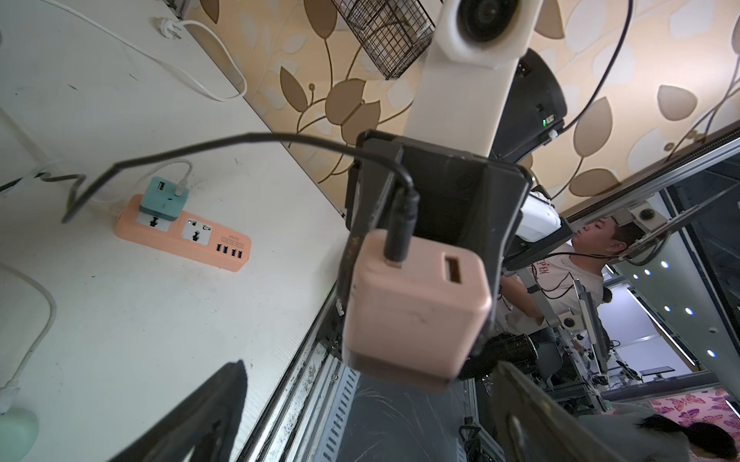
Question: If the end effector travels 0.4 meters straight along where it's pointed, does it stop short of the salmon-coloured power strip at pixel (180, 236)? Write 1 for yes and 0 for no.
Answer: 0

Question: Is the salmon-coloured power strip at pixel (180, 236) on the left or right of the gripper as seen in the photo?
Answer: left

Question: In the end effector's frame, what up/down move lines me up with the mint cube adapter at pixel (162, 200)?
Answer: down: 0.025 meters

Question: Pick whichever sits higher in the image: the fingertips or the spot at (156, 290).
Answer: the spot at (156, 290)

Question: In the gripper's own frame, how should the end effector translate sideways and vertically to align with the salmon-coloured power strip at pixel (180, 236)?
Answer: left: 0.254 meters, down: 0.076 meters

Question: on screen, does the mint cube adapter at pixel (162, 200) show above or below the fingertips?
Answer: above

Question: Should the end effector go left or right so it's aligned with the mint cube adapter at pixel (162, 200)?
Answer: left

